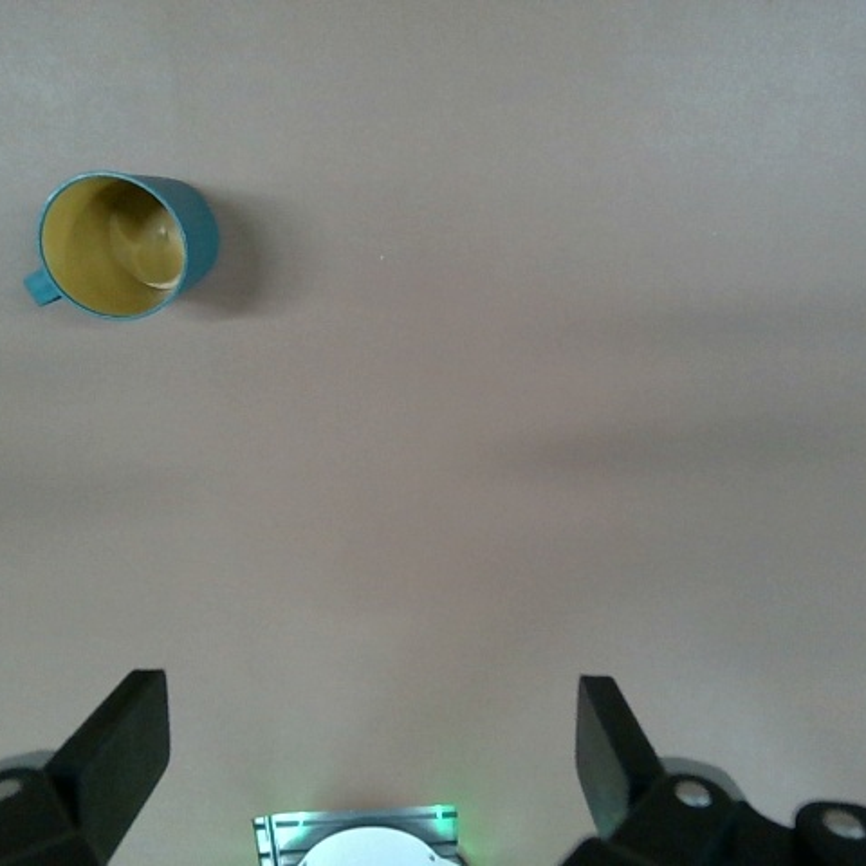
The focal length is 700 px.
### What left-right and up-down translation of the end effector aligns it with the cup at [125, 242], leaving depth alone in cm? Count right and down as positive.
(-19.2, -15.5)

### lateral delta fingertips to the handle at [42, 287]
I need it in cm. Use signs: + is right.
-21.1

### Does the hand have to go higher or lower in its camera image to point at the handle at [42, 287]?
up

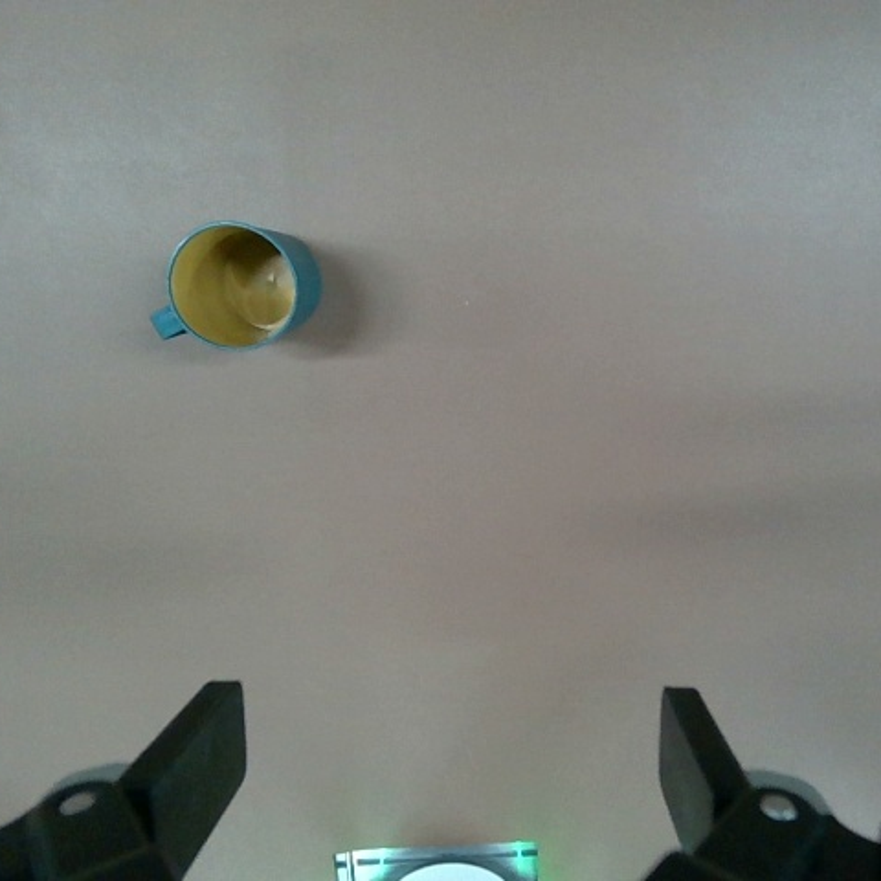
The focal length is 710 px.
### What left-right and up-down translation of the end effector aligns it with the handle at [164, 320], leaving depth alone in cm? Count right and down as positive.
(-21.2, -10.5)

